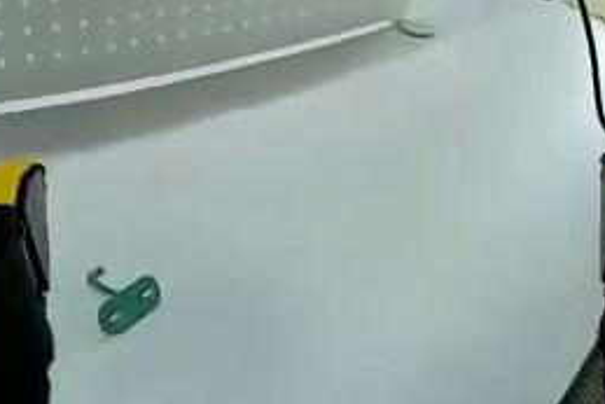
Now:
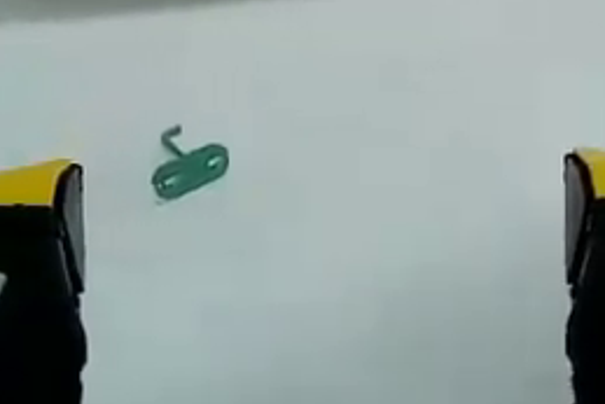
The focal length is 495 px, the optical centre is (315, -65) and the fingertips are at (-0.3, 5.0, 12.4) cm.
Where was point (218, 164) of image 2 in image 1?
[151, 296]
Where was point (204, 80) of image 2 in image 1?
[115, 218]
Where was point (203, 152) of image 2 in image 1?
[136, 286]
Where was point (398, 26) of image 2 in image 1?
[276, 144]
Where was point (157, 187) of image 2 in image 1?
[103, 326]
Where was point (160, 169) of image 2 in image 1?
[103, 306]
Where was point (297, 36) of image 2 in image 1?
[186, 167]
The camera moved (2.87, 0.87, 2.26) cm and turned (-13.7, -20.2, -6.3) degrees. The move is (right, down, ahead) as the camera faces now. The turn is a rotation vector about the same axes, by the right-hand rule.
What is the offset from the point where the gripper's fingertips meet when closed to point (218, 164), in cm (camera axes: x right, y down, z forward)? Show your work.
Same point in image 1: (151, 296)
Lens distortion: too large to triangulate
Estimated depth ≈ 23.6 cm
Right of the camera ≈ -5.1 cm
Down from the camera ≈ 12.0 cm
From the fingertips = (right, down, depth) - fingertips = (-5.1, 12.0, 23.6) - (-0.3, 5.0, 12.4) = (-4.8, 7.0, 11.2) cm
Between the fingers? no
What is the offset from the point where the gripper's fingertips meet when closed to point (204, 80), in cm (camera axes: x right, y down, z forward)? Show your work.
Same point in image 1: (115, 218)
Lens distortion: too large to triangulate
Estimated depth ≈ 30.6 cm
Right of the camera ≈ -7.2 cm
Down from the camera ≈ 9.4 cm
From the fingertips = (right, down, depth) - fingertips = (-7.2, 9.4, 30.6) - (-0.3, 5.0, 12.4) = (-6.9, 4.4, 18.2) cm
Between the fingers? no
